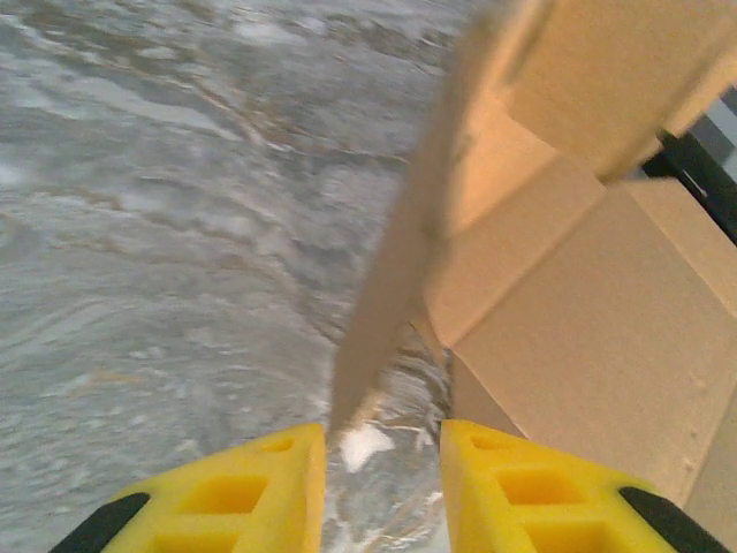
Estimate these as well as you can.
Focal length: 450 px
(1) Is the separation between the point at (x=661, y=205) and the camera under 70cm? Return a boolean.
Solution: true
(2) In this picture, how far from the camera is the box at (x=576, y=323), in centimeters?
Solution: 24.3cm
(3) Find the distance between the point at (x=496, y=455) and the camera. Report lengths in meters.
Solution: 0.073m
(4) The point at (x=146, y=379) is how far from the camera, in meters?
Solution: 0.159m
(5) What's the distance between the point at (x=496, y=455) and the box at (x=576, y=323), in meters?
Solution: 0.192m
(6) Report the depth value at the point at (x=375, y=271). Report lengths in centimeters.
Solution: 21.4cm
